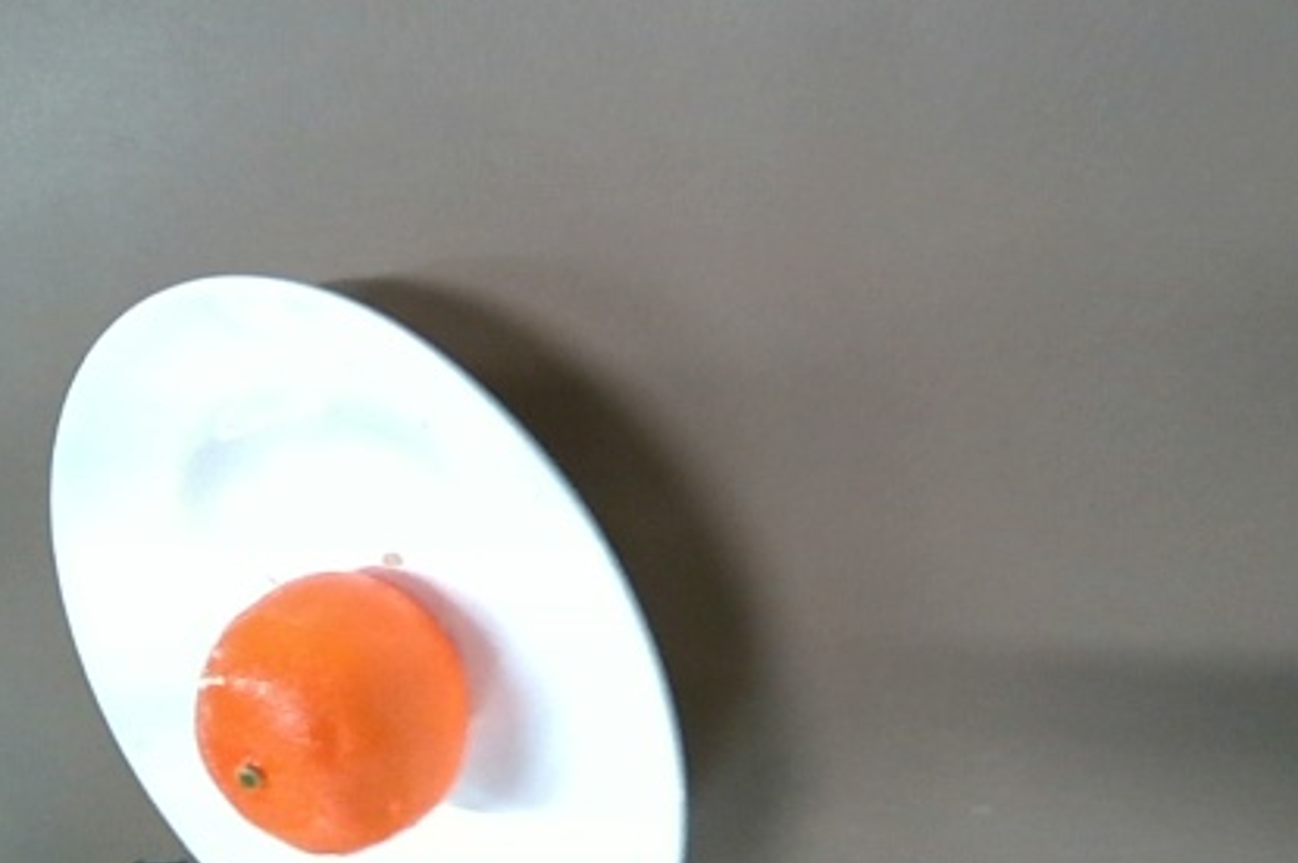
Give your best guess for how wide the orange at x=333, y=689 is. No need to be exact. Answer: 66 millimeters
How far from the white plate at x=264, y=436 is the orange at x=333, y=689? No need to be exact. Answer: 79 millimeters
